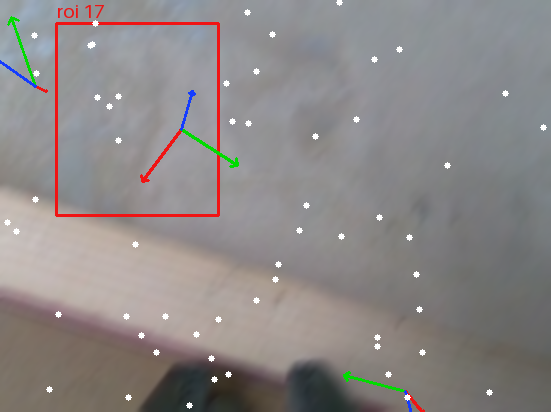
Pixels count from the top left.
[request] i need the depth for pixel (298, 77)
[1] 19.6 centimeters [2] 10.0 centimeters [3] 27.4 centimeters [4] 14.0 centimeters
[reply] 4
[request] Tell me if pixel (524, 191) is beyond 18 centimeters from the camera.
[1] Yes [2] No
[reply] 2
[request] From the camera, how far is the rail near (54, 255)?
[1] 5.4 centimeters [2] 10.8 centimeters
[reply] 2
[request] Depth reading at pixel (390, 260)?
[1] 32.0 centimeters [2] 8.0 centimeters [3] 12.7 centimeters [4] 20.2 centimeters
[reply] 3
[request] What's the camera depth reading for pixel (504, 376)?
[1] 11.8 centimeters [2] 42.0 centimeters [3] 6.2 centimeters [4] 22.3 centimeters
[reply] 1
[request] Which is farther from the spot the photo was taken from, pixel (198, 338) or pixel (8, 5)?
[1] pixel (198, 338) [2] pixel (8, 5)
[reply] 2
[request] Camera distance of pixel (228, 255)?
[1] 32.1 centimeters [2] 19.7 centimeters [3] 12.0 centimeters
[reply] 3
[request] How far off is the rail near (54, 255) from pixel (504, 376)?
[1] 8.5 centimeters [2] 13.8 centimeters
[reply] 1
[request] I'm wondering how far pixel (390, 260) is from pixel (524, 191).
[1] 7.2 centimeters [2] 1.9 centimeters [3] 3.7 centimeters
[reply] 3
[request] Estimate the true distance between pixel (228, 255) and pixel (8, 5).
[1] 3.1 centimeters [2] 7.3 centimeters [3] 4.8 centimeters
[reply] 2
